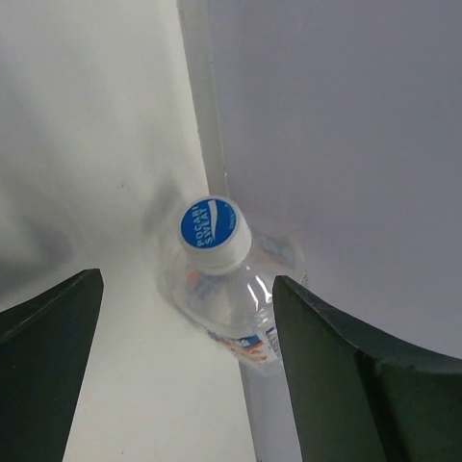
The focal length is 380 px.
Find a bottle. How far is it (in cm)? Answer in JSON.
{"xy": [222, 269], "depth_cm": 16.6}
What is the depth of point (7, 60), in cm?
10.6
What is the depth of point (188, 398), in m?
0.307
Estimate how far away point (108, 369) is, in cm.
20.0
